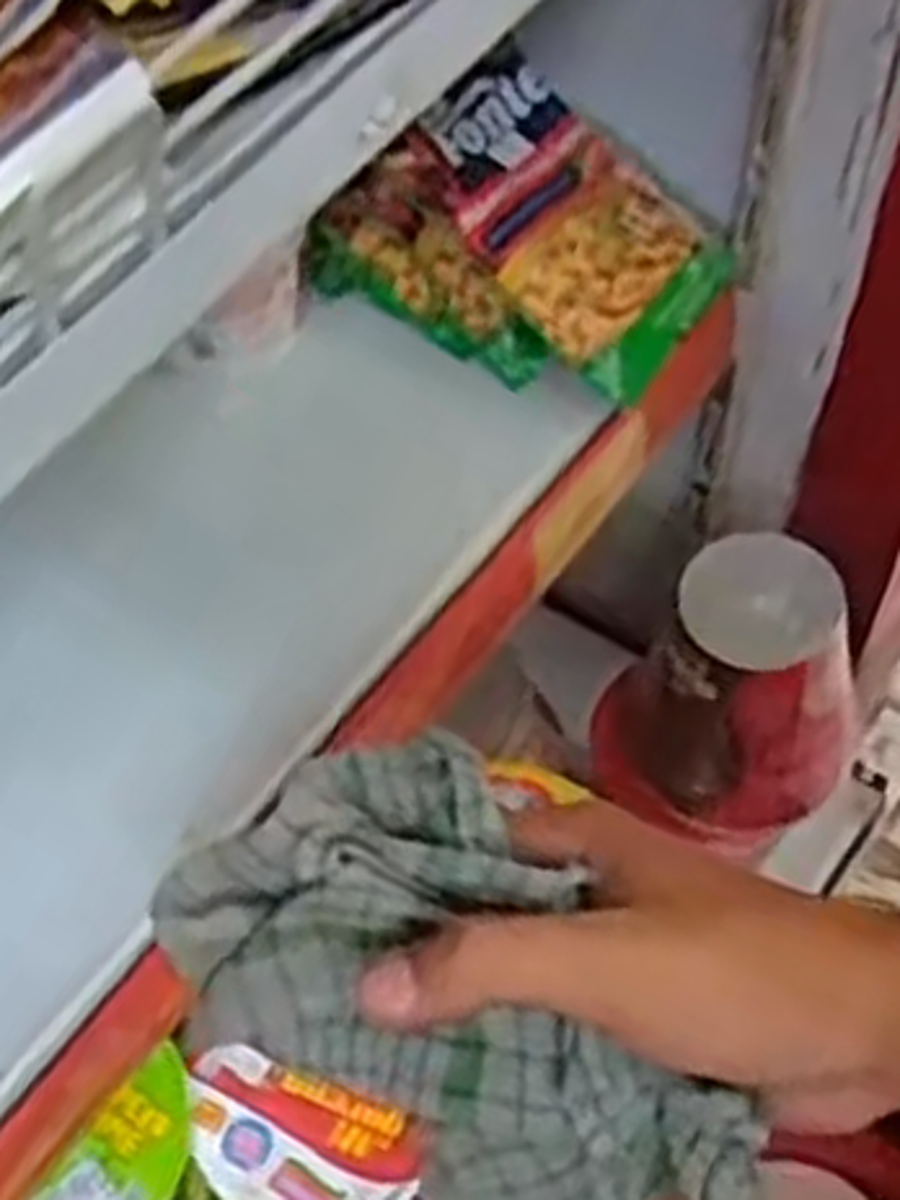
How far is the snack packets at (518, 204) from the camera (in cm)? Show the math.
Opposite edges: (387, 146), (646, 389)
Real span ≈ 14.2 cm
Span in the image = sqrt((646 - 387)^2 + (389 - 146)^2) = 355 px
Focal length ≈ 1680 px
Distance from the camera = focal length * real span / span in the image = 1680 * 14.2 / 355 = 67.2 cm
